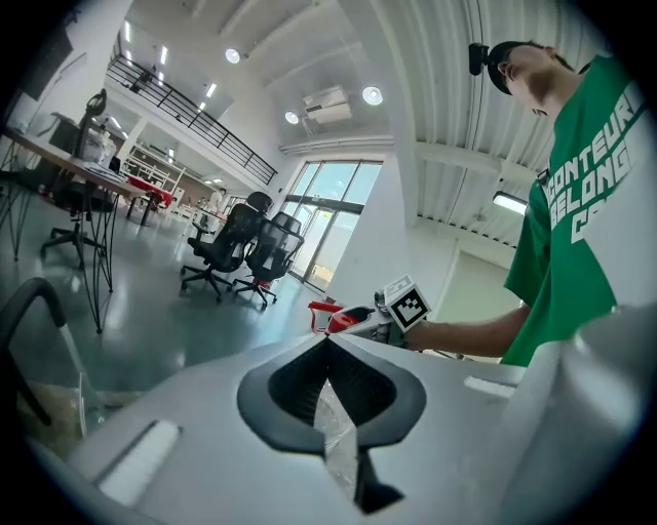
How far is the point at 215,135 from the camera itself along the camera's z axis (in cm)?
367.9

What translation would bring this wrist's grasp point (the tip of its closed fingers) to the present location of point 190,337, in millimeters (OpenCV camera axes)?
(-902, 454, 644)

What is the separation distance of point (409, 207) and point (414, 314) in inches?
112.30

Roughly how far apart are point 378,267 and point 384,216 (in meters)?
1.217

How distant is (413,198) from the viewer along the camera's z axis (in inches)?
89.85

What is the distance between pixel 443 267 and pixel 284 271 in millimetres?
2936

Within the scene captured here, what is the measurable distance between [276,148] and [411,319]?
299.31 inches

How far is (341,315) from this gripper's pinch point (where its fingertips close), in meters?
0.235

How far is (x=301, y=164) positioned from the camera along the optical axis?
5.655 m

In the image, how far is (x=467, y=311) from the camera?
7.778 feet

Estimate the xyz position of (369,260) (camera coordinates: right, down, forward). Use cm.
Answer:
(92.7, 1.8, 344.1)

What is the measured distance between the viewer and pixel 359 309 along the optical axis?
1.115 feet

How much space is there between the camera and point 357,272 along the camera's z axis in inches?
138.19

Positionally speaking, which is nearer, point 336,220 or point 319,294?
point 319,294

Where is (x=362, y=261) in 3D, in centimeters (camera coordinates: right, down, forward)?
(80.1, 4.2, 351.0)

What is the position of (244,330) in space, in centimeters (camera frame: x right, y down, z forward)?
(-71.0, 60.6, 117.5)

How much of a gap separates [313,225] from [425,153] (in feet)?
12.620

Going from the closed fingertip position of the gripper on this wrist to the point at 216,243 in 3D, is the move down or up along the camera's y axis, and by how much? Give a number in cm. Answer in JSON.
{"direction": "up", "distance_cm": 21.1}

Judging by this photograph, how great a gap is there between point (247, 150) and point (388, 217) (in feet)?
18.393

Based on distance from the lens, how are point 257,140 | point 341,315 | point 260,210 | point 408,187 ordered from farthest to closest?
point 257,140 > point 408,187 > point 260,210 > point 341,315

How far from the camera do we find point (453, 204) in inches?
81.86

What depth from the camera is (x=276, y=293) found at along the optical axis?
99.77 inches

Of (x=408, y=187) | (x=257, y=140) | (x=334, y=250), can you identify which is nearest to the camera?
(x=408, y=187)

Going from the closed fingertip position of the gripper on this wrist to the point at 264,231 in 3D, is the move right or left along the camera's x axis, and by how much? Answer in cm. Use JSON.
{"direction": "left", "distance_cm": 69.5}

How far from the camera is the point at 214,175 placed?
200.63 inches

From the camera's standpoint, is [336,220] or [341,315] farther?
[336,220]

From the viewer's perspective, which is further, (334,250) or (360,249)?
(334,250)
